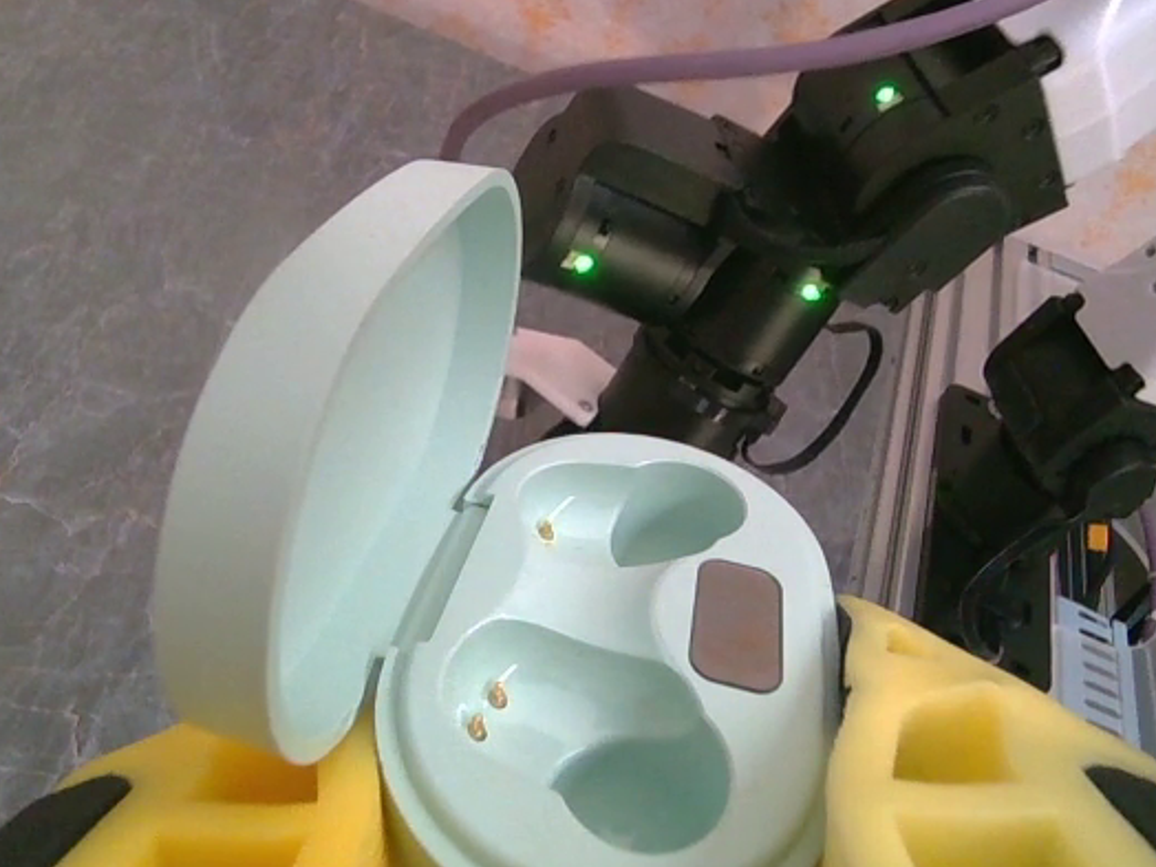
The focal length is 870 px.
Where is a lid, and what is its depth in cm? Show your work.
Pixel: (320, 550)
Opposite edges: (198, 722), (466, 165)
Apparent span = sqrt((466 - 198)^2 + (722 - 165)^2) = 618 px
True span ≈ 4.8 cm
Depth = focal length * true span / apparent span = 870 * 4.8 / 618 = 6.8 cm
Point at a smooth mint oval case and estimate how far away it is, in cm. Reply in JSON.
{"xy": [585, 634], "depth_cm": 7.8}
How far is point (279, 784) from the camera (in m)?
0.066
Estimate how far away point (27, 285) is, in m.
0.463
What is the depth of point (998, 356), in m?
0.434
